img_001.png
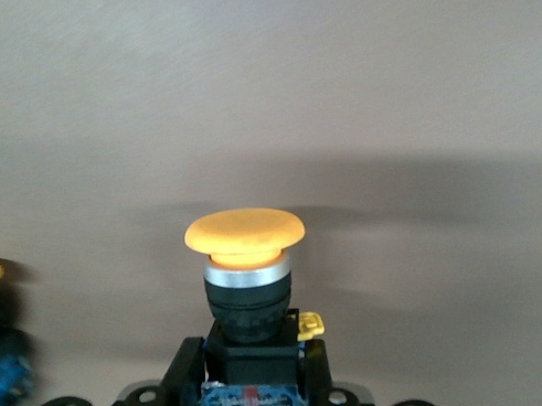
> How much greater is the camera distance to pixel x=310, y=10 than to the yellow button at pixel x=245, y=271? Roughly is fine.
about 2 in
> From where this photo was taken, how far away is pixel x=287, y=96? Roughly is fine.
about 7 in
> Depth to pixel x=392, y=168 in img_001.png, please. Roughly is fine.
about 7 in
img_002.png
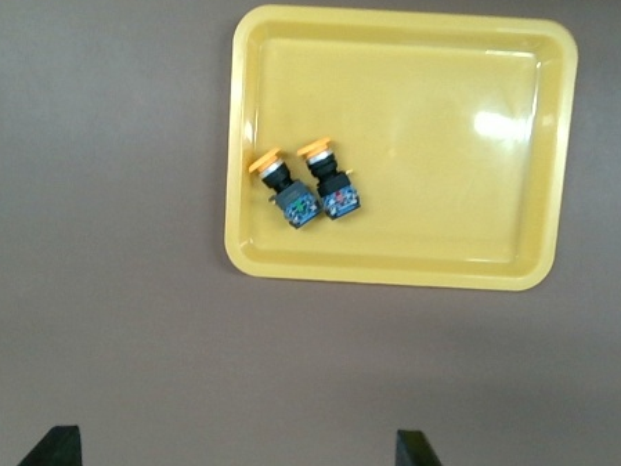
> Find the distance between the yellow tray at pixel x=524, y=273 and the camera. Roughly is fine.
about 22 in
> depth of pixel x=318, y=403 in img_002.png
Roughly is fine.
about 23 in
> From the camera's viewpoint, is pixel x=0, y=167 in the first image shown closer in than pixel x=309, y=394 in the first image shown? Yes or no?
no
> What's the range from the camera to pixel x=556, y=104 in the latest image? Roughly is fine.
about 22 in
